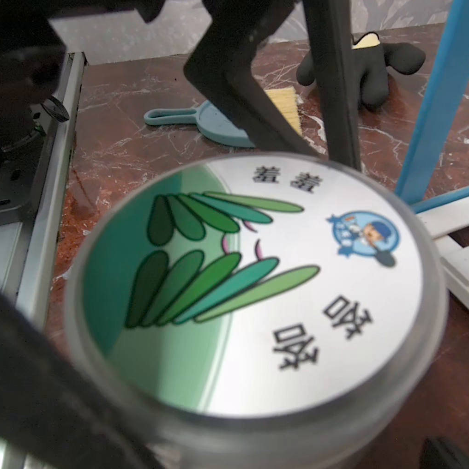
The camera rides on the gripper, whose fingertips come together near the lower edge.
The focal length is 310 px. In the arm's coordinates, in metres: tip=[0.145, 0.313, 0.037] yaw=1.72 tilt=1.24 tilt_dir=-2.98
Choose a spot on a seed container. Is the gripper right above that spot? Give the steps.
Seed container: at (253, 290)
Where the gripper would land: (275, 449)
Error right in the picture ≈ -0.003 m
Error up in the picture ≈ 0.012 m
Picture right, in the arm's axes = (cos(yaw), sin(yaw)) = (cos(1.72), sin(1.72)) = (-0.149, 0.989)
Picture up, in the arm's axes = (-sin(yaw), cos(yaw)) = (-0.989, -0.149)
Move = error right × picture right + error up × picture up = -0.003 × (-0.149, 0.989) + 0.012 × (-0.989, -0.149) = (-0.011, -0.005) m
Goal = tip + move = (0.145, 0.313) + (-0.011, -0.005) = (0.134, 0.308) m
Distance to move = √((-0.011)² + (-0.005)²) = 0.012 m
Lined up (within 0.02 m)? 0.012 < 0.02, so yes
